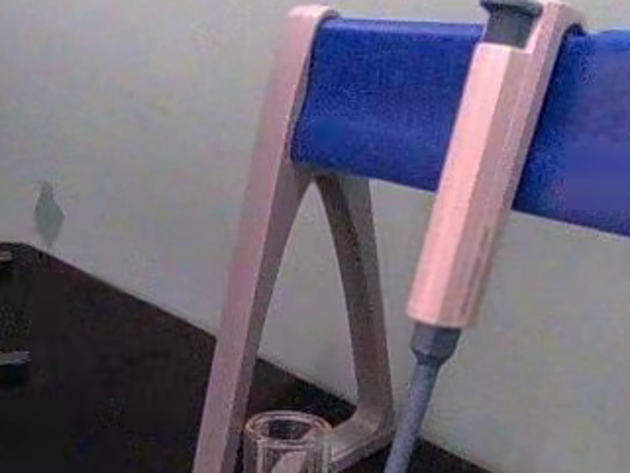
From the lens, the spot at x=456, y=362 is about 49.0 cm away.
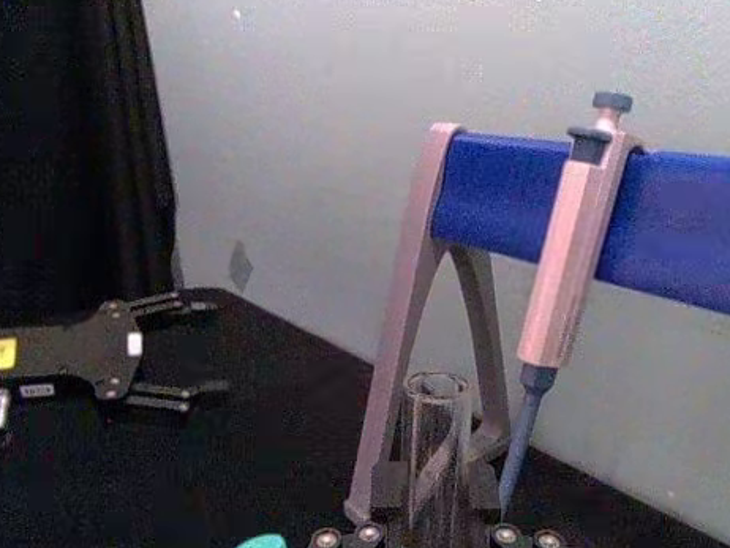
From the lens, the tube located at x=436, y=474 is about 13.9 cm away.
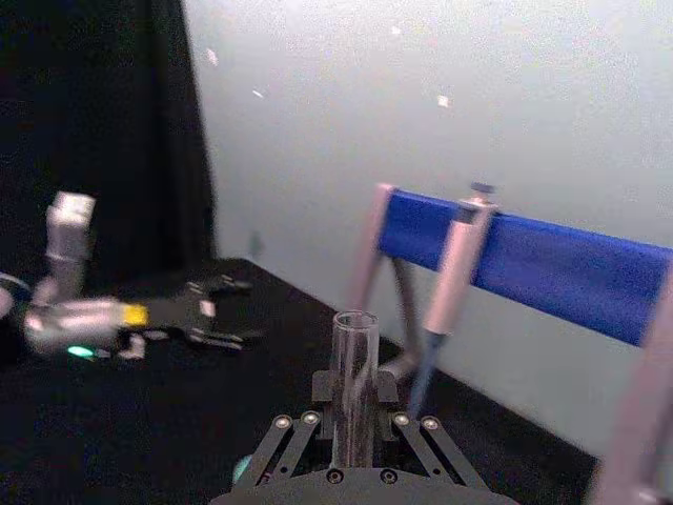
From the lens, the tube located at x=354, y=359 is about 14.1 cm away.
